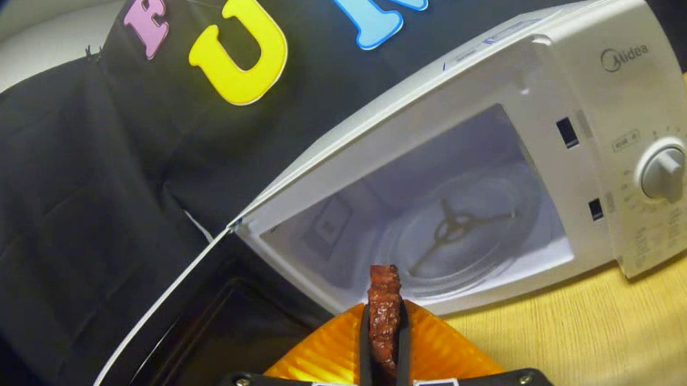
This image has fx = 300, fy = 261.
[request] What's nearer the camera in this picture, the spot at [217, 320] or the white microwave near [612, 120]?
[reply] The white microwave near [612, 120]
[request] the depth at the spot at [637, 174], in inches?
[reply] 4.1 inches
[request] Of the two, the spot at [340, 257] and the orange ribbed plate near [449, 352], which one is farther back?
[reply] The spot at [340, 257]
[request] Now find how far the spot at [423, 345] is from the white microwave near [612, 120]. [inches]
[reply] 5.8 inches
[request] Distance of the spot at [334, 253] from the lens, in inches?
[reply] 14.0 inches
